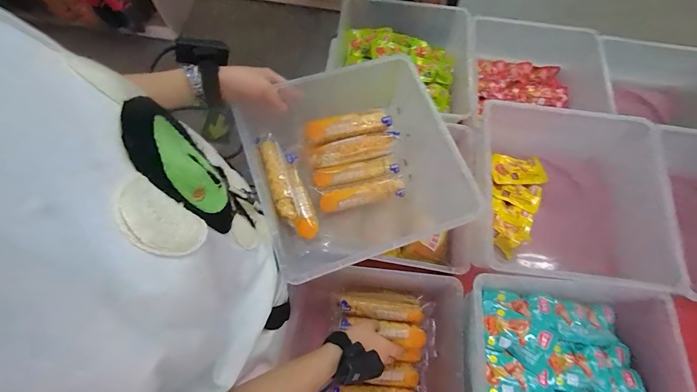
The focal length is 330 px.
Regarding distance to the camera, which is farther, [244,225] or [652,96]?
[652,96]

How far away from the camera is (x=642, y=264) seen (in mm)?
590

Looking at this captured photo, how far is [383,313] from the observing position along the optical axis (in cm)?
59.3

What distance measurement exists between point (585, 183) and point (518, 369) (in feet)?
1.27

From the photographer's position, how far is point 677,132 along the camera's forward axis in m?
0.56

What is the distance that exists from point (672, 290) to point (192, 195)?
644 millimetres

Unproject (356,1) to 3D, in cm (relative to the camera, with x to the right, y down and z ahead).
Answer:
(1.9, -46.4, 78.1)

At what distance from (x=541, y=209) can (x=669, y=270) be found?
216 millimetres

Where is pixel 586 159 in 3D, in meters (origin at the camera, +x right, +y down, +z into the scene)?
(0.458, -0.071, 0.631)

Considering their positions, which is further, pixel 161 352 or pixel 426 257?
pixel 426 257

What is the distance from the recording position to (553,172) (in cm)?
66.6

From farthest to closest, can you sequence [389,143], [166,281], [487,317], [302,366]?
[389,143], [487,317], [302,366], [166,281]

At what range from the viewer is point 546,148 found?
2.168 ft

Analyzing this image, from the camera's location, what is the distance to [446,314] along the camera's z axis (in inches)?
22.82

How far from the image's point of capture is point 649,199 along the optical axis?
585 millimetres

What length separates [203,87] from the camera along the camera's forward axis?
0.46m

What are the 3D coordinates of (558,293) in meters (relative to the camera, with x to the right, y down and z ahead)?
(0.333, 0.155, 0.522)

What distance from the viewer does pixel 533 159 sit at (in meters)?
0.67

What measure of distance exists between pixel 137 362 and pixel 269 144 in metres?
0.40

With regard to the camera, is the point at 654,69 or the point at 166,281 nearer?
the point at 166,281

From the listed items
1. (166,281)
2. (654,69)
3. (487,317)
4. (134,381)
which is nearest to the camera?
(134,381)

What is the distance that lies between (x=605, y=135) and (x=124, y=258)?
2.441ft

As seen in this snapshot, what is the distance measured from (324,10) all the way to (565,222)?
5.315ft
